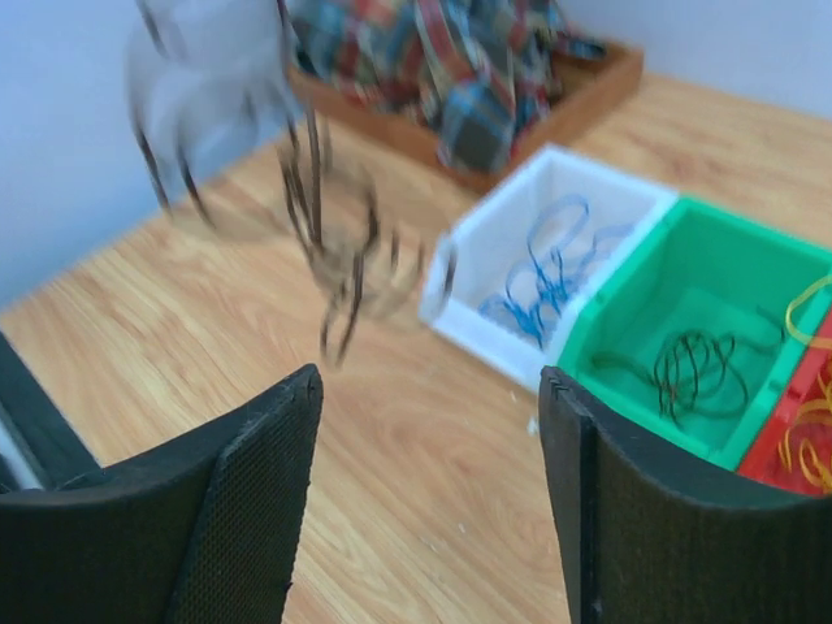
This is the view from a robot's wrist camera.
**Would the white bin at x=598, y=207 be cut away before the middle if you cropped the photo bit by bit from its right side?**
yes

**If someone blew on the white bin at x=598, y=207 from the side facing away from the middle of the photo, which way would it drift in the image, right or left?**
left

